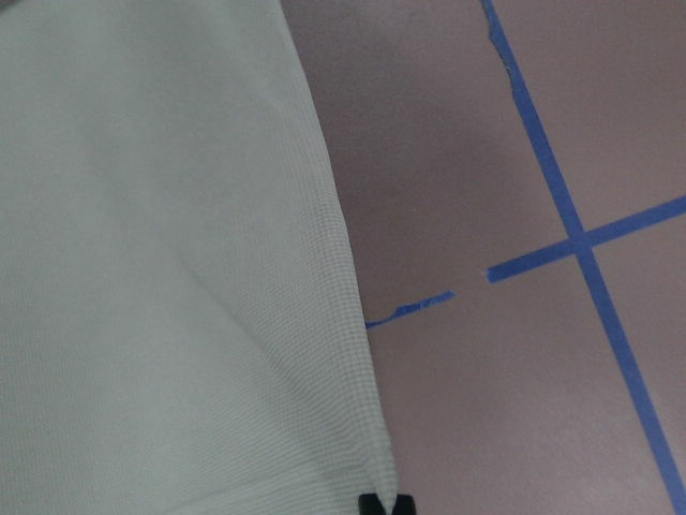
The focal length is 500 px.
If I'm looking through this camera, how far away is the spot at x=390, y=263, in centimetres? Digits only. 31.6
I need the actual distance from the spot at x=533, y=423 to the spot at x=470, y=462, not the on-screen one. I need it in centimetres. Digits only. 4.5
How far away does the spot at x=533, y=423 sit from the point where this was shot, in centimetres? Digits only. 29.7
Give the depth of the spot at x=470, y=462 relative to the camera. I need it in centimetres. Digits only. 30.2
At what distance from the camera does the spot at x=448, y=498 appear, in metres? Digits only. 0.303
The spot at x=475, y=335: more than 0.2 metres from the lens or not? Yes.
